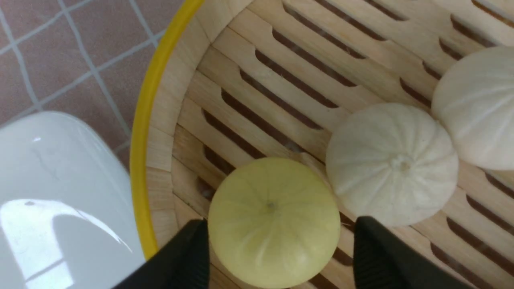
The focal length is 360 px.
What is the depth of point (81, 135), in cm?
19.8
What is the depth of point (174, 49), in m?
0.157
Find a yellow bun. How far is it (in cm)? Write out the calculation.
Position in the image: (273, 216)
Endpoints: (214, 193), (333, 253)
Size in the image = sqrt((333 - 214)**2 + (253 - 193)**2) = 133 px
Physical size ~ 5.5 cm
Distance from the camera = focal length * physical size / size in the image = 360 * 5.5 / 133 = 14.9 cm
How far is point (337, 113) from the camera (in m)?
0.181
